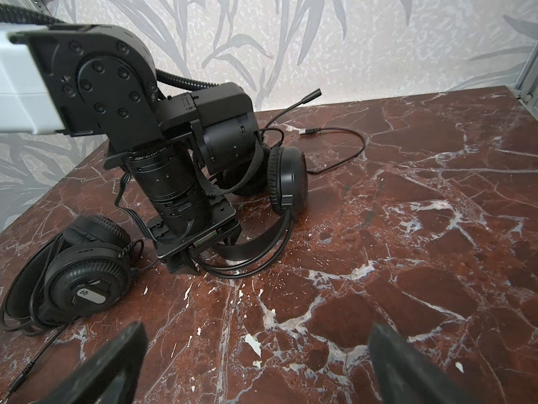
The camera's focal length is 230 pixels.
[request] Give me the side offset to the earcup at x=274, y=155, measured from the fingertips.
[reply] 3.4 cm to the right
[request] How far does the headphones at x=75, y=278 sit from the gripper fingertips?
[reply] 30.2 cm
[request] Would the hand remain short of the earcup at x=274, y=155 following a 67 cm forward move along its axis?
[reply] no
